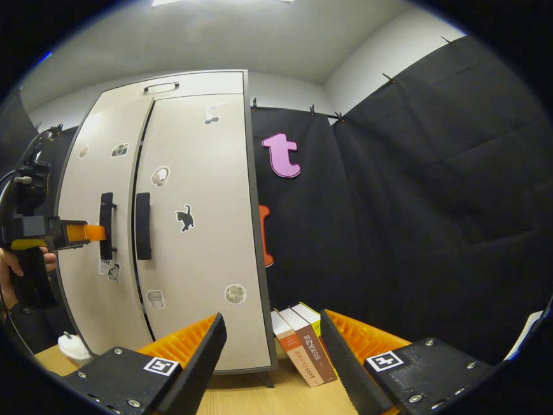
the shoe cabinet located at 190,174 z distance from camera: 0.41 m
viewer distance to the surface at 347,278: 0.84 m
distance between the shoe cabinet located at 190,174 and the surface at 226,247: 0.19 m
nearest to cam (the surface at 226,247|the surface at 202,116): the surface at 226,247
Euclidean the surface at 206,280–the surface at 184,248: 0.09 m
